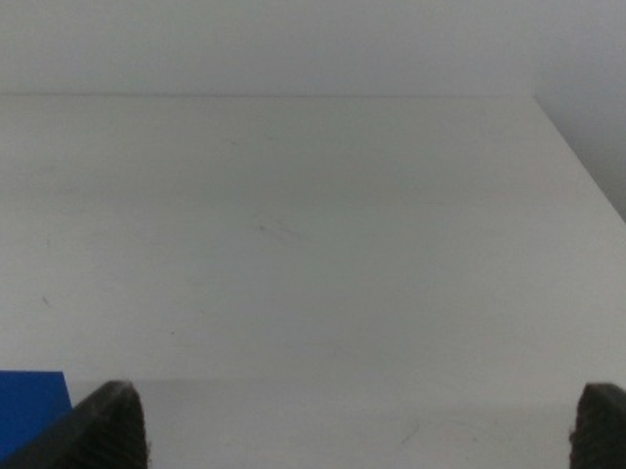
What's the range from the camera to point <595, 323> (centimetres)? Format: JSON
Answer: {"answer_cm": 37.1}
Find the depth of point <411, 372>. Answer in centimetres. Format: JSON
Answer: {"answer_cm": 33.8}
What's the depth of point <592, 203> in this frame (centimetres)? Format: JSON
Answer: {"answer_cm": 48.1}
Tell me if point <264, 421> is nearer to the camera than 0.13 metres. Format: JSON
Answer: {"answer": false}
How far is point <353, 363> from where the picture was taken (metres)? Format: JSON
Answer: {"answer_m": 0.344}
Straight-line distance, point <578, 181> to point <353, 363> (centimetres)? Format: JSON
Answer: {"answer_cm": 25.7}
